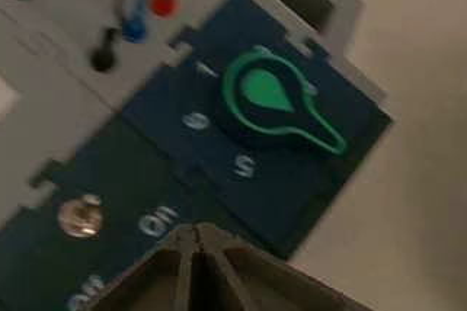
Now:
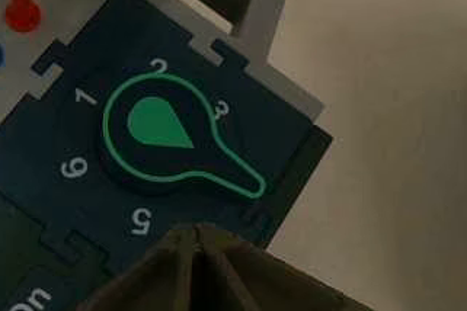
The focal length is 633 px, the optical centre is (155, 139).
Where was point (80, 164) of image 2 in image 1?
[200, 119]
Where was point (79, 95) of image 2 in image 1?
[201, 67]
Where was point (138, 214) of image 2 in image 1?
[243, 161]
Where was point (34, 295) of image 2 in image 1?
[161, 211]
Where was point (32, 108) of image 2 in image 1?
[166, 73]
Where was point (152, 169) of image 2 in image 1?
[261, 123]
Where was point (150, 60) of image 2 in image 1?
[257, 46]
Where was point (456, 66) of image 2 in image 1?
out of view
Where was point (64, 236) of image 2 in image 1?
[186, 170]
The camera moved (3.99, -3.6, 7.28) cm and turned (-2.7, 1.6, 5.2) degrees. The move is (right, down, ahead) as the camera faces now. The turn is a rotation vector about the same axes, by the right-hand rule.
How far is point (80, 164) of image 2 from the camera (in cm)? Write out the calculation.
Match in image 1: (200, 119)
Lens distortion: small
Without the rotation = (200, 119) rotated by (2.7, -1.6, -5.2) degrees = (179, 86)
Shift in x = 179 − 80 = 99 px
Pixels from centre = 179 − 155 = 24 px
Depth = (focal length × move right − pixels from centre × move ahead) ÷ shift = (633 × 3.99 − 24 × 7.28) ÷ 99 = (2525.67 − 174.72) ÷ 99 = 2350.95 ÷ 99 = 23.7 cm
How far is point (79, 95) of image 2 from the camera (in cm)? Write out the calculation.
Match in image 1: (201, 67)
Lens distortion: small
Without the rotation = (201, 67) rotated by (2.7, -1.6, -5.2) degrees = (175, 34)
Shift in x = 175 − 79 = 96 px
Pixels from centre = 175 − 155 = 20 px
Depth = (focal length × move right − pixels from centre × move ahead) ÷ shift = (633 × 3.99 − 20 × 7.28) ÷ 96 = (2525.67 − 145.6) ÷ 96 = 2380.07 ÷ 96 = 24.8 cm
